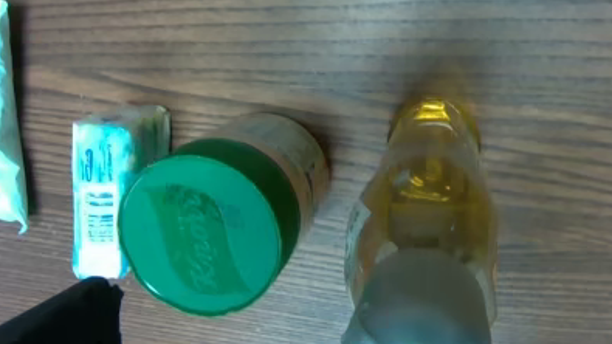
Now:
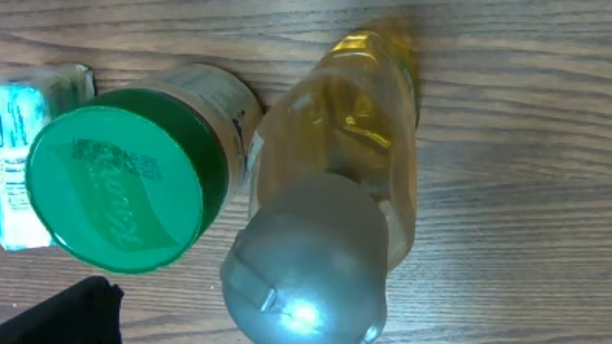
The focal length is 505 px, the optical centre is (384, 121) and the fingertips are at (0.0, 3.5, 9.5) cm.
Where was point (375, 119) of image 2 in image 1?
[468, 195]
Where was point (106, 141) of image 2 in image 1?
[196, 188]
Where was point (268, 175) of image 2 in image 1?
[373, 245]
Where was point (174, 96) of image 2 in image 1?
[258, 149]
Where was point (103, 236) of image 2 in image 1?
[181, 277]
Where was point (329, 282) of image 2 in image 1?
out of view
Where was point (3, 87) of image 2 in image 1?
[98, 126]
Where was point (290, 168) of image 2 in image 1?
[392, 238]
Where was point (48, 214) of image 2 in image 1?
[133, 252]
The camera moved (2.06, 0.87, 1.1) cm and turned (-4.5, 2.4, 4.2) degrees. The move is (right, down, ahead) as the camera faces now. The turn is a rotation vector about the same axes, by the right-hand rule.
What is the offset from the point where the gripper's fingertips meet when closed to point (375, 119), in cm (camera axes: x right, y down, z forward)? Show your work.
Match in image 1: (468, 195)
Lens distortion: small
Corrected for the turn = (468, 195) rotated by (4.5, -2.4, -4.2) degrees = (450, 149)
Parallax in x = 450 - 375 = 75 px
Pixels from centre = 450 - 384 = 66 px
Depth = (focal length * move right - pixels from centre * move ahead) / parallax = (505 * 2.06 - 66 * 1.1) / 75 = (1040.3 - 72.6) / 75 = 967.7 / 75 = 12.9 cm
Right of the camera = (x - centre x) * depth / focal length = (375 - 384) * 12.9 / 505 = -0.2 cm
Down from the camera = (y - centre y) * depth / focal length = (119 - 121) * 12.9 / 505 = -0.1 cm
Offset = (right, down, depth) - fingertips = (-0.2, -0.1, 12.9) - (0.0, 3.5, 9.5) = (-0.2, -3.6, 3.4) cm
Between the fingers? no
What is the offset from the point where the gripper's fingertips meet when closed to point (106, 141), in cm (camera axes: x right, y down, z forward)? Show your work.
Match in image 1: (196, 188)
Lens distortion: small
Corrected for the turn = (196, 188) rotated by (4.5, -2.4, -4.2) degrees = (177, 163)
Parallax in x = 177 - 106 = 71 px
Pixels from centre = 177 - 384 = -207 px
Depth = (focal length * move right - pixels from centre * move ahead) / parallax = (505 * 2.06 - (-207) * 1.1) / 71 = (1040.3 - (-227.7)) / 71 = 1268 / 71 = 17.9 cm
Right of the camera = (x - centre x) * depth / focal length = (106 - 384) * 17.9 / 505 = -9.9 cm
Down from the camera = (y - centre y) * depth / focal length = (141 - 121) * 17.9 / 505 = 0.7 cm
Offset = (right, down, depth) - fingertips = (-9.9, 0.7, 17.9) - (0.0, 3.5, 9.5) = (-9.9, -2.8, 8.4) cm
Between the fingers? no
